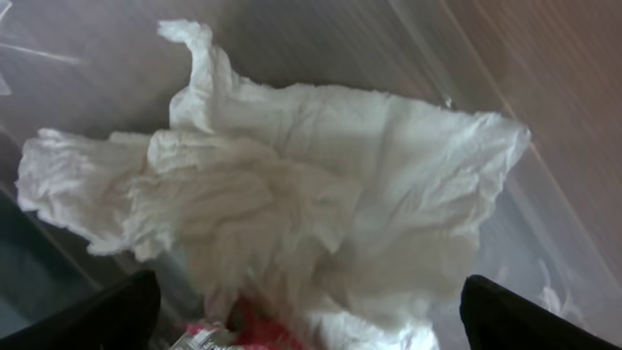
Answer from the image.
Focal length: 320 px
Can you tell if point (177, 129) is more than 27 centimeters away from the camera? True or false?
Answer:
false
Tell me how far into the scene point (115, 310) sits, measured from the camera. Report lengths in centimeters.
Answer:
7.4 centimeters
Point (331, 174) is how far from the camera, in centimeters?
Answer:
11.2 centimeters
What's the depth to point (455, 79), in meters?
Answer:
0.126 meters
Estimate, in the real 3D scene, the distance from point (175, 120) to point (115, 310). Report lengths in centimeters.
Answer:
6.5 centimeters
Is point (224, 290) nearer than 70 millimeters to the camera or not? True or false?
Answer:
false
